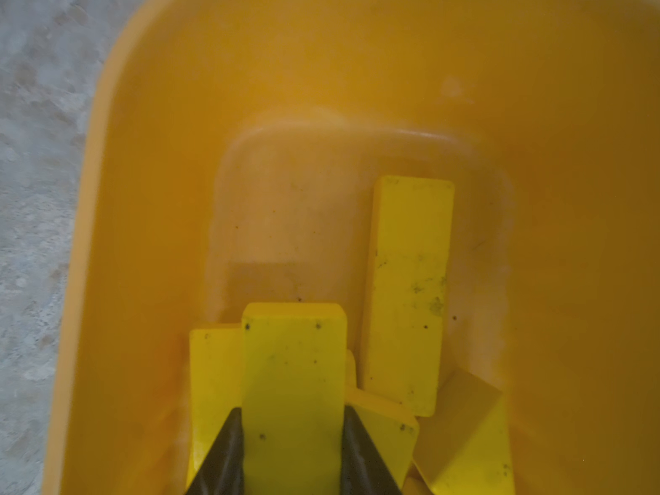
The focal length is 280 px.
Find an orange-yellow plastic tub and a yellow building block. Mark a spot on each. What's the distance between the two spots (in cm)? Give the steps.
Orange-yellow plastic tub: pixel (267, 97), depth ≈ 12.0 cm
Yellow building block: pixel (410, 225), depth ≈ 11.6 cm
Difference across the image ≈ 7.8 cm
Depth difference = 12.0 − 11.6 = 0.4 cm
Straight-line distance = √(difference across the image² + depth difference²) = √(7.8² + 0.4²) = 7.8 cm
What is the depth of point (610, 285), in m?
0.088
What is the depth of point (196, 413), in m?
0.107
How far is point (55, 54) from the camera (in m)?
0.154
